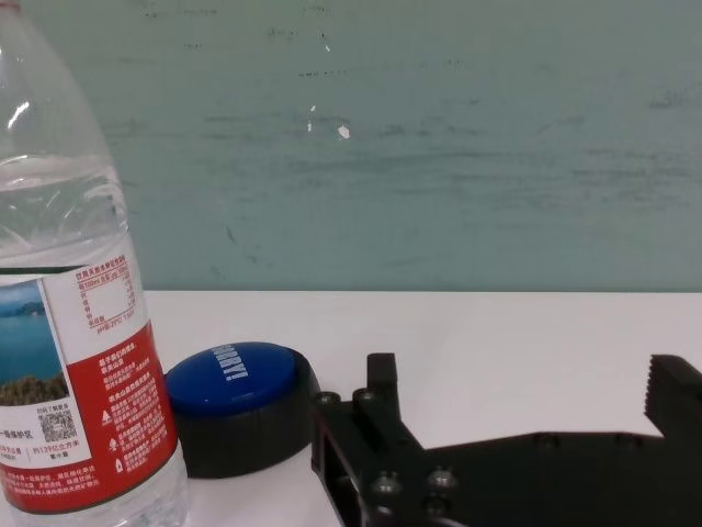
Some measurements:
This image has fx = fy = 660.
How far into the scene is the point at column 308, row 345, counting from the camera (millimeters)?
Roughly 438mm.
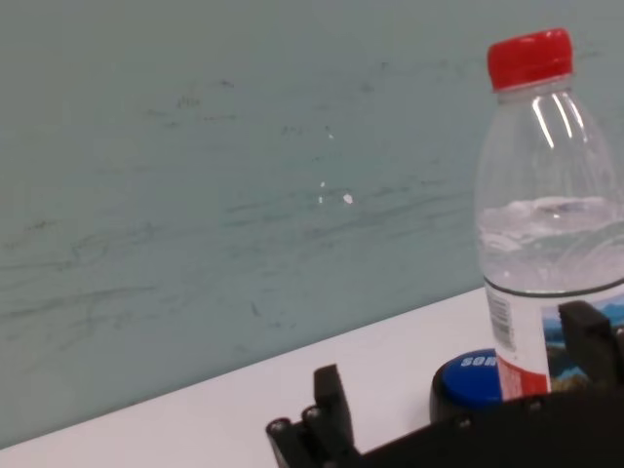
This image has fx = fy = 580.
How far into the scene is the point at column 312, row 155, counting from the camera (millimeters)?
Roughly 513mm.
